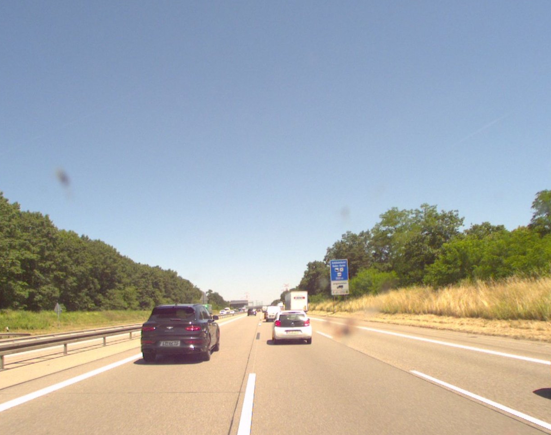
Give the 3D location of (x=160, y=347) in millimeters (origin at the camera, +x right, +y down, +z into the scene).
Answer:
(-2694, 2989, 9677)

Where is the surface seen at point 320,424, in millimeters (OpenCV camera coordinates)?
(576, 2563, 5176)

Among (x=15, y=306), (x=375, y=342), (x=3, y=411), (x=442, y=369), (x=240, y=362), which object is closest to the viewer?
(x=3, y=411)

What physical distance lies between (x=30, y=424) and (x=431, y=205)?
7375 cm

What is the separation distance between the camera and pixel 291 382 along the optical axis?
841 cm

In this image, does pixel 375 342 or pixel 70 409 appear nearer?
pixel 70 409

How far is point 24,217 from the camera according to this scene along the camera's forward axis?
238ft

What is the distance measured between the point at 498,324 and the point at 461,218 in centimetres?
3445

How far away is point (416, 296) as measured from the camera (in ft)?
135

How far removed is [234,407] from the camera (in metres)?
6.13

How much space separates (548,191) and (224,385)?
133 ft

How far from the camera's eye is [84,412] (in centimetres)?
581

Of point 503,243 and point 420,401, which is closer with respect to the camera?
point 420,401

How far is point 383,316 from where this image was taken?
44048 mm

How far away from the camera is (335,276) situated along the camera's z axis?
75876mm

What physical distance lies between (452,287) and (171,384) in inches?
1173

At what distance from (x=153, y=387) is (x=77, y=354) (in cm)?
830

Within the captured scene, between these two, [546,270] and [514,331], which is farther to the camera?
[546,270]

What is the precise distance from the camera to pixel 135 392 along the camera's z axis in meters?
7.38

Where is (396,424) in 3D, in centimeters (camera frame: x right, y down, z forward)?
(153, 255, 523)

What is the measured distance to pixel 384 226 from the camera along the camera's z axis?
77.0 m

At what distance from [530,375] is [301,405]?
5391 millimetres

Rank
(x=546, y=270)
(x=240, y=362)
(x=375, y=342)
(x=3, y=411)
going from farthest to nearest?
(x=546, y=270), (x=375, y=342), (x=240, y=362), (x=3, y=411)
